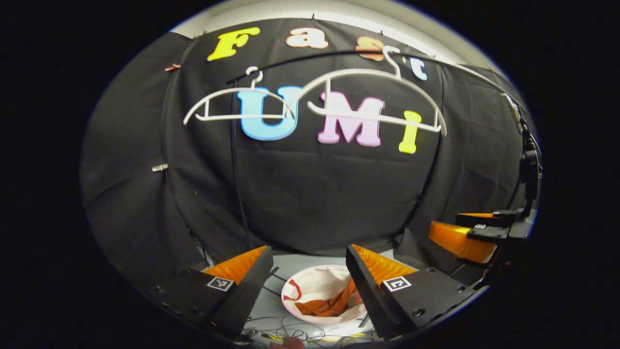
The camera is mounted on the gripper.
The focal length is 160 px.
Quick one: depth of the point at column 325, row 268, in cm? 37.8 centimeters.
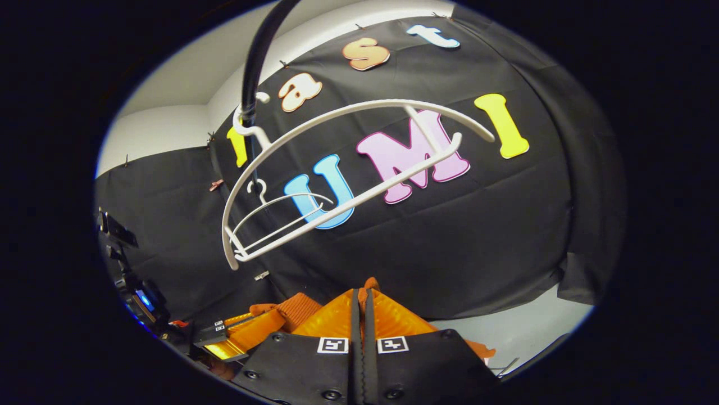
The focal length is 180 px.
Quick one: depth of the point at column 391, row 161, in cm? 61.3 centimeters.
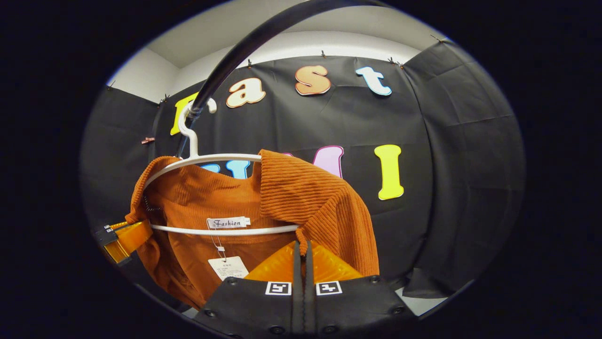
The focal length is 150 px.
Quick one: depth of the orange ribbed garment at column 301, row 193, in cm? 13.3 centimeters.
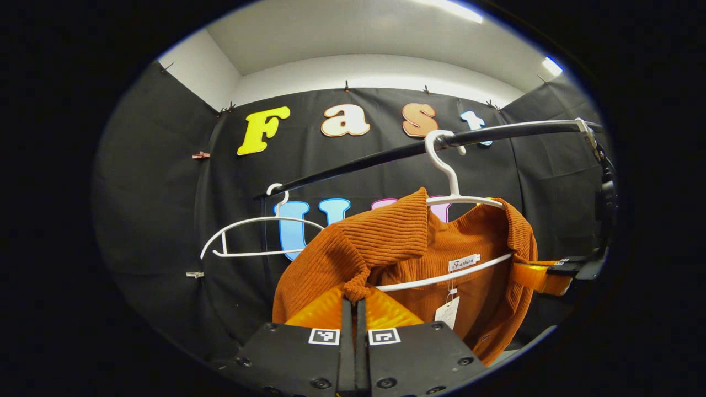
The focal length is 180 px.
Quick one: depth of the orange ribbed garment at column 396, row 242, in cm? 12.2 centimeters.
